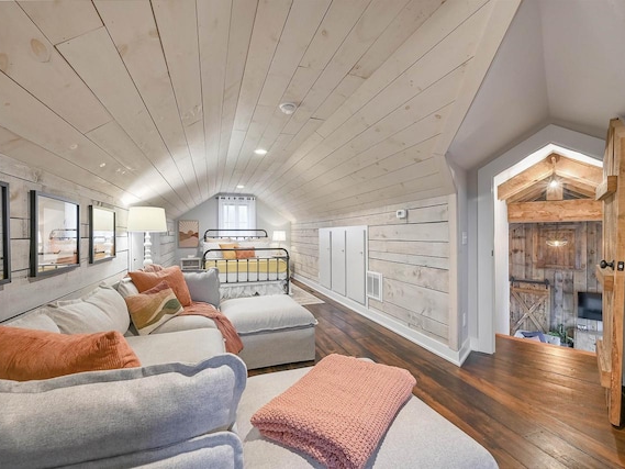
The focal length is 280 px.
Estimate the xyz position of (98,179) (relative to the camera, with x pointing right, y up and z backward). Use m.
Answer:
(-1.69, 0.43, -2.12)

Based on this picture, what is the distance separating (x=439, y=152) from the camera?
2.27m

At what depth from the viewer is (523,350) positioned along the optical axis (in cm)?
293

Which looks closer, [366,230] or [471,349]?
[471,349]

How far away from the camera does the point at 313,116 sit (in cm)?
251

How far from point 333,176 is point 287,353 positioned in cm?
220

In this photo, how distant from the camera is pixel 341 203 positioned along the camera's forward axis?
4377mm

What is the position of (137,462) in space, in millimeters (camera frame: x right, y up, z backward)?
(-371, -483, -576)

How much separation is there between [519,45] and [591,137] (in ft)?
4.36

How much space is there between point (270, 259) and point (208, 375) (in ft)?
12.4

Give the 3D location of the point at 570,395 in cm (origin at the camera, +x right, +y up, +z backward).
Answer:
(187, -117, -213)

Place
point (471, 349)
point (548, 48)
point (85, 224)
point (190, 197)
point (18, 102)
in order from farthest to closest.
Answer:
point (190, 197) → point (471, 349) → point (85, 224) → point (548, 48) → point (18, 102)

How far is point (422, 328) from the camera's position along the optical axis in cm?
300

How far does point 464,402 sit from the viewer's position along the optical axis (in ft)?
6.60

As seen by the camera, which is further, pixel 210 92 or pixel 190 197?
pixel 190 197

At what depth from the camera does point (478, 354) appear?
2.83 meters

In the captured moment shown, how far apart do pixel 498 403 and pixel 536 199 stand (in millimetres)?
4677

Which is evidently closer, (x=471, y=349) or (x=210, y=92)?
(x=210, y=92)

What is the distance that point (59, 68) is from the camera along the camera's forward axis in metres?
0.94

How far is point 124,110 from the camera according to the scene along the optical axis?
4.63 feet

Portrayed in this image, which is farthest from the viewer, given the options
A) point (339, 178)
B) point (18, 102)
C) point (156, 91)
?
point (339, 178)

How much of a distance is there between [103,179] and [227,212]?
5.20 meters

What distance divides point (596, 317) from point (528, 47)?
6.35 meters
